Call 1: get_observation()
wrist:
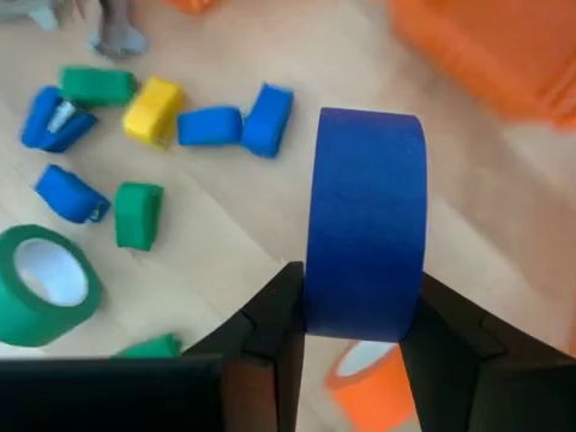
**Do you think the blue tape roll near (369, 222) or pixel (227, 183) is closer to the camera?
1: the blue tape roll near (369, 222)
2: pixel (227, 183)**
1

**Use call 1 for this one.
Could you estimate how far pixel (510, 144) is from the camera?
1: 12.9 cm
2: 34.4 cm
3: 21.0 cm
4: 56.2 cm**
3

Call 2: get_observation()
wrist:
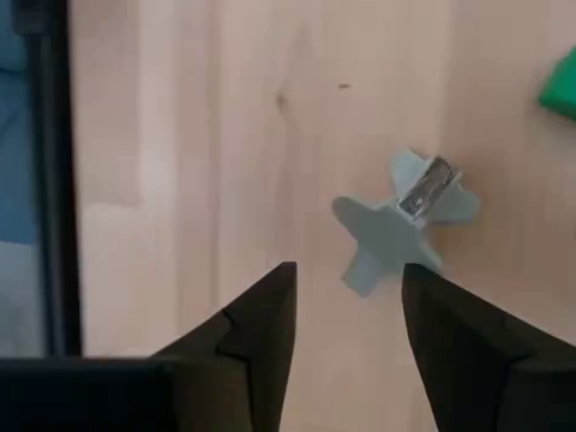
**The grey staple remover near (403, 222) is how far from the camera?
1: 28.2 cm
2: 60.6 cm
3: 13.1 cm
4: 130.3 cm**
3

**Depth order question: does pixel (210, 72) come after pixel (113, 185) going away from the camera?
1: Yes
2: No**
2

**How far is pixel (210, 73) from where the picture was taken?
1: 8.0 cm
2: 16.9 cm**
2

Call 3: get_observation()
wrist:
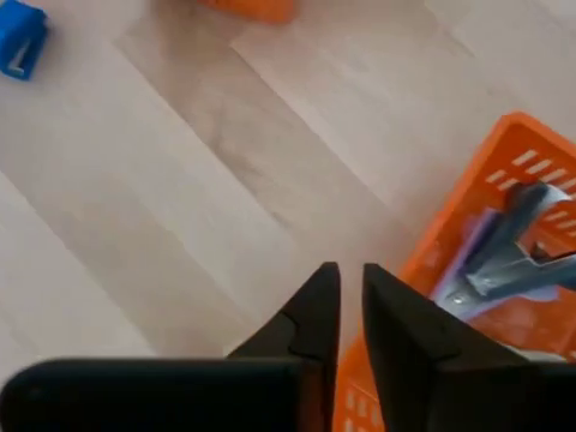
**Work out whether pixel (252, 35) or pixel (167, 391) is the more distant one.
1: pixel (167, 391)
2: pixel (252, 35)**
2

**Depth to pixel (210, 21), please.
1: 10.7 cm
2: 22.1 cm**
2

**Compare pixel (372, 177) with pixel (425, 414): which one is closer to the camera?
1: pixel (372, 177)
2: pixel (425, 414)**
2

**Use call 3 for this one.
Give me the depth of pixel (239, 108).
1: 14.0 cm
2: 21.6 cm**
2

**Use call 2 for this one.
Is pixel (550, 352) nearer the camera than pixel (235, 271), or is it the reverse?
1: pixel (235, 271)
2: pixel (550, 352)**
2

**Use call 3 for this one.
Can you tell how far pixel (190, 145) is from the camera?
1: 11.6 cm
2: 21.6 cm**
2

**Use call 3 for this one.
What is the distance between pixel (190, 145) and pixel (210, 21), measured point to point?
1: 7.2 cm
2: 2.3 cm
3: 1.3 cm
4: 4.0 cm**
1

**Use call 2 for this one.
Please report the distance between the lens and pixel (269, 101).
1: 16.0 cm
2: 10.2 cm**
1

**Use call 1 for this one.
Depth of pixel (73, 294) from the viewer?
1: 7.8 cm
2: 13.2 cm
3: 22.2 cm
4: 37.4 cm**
3

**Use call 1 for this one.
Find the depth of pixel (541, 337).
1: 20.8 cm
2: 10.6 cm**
1

